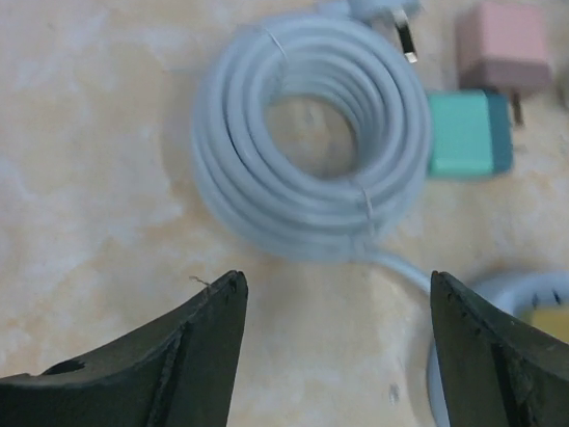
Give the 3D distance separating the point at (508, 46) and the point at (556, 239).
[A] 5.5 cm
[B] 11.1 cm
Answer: B
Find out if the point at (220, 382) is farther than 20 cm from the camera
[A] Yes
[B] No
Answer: B
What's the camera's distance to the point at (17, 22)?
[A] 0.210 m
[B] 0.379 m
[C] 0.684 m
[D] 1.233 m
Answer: A
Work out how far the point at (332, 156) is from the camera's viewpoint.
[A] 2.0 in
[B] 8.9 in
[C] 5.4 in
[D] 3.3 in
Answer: B
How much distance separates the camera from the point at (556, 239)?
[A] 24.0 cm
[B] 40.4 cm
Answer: A
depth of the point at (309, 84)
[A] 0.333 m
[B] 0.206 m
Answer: B
